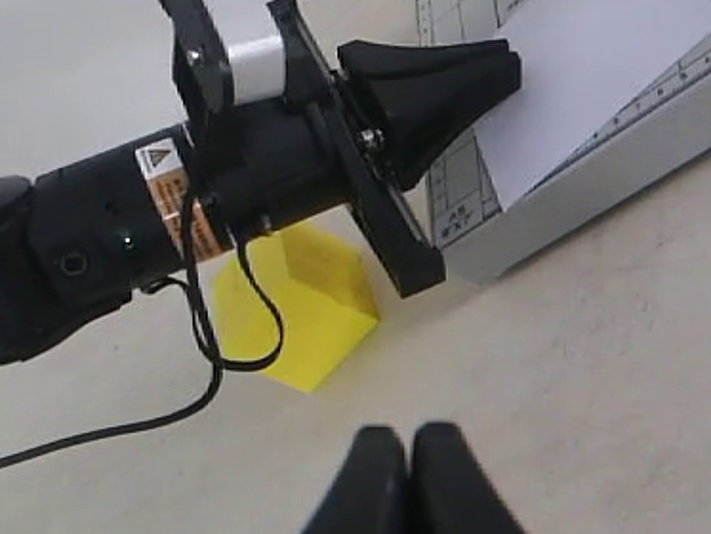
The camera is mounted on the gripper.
[request] Estimate depth: pixel [359, 77]. Reply in plain English.
[reply] Roughly 0.368 m from the viewpoint.
[request] What depth does the camera see pixel [248, 308] at? Reply in plain English.
[reply] Maybe 0.482 m.
[request] Quick one: pixel [393, 84] or pixel [98, 105], which is farther out from the camera? Reply in plain English.
[reply] It would be pixel [98, 105].
[request] Could you estimate how far pixel [288, 266] is from the camera? Reply in plain English.
[reply] That's 0.470 m.
[request] What is the distance between the camera and pixel [664, 330]? Reply in plain English.
[reply] Roughly 0.349 m.
[request] Distance of pixel [292, 163] from the lens? Reply in plain English.
[reply] Depth: 0.360 m.
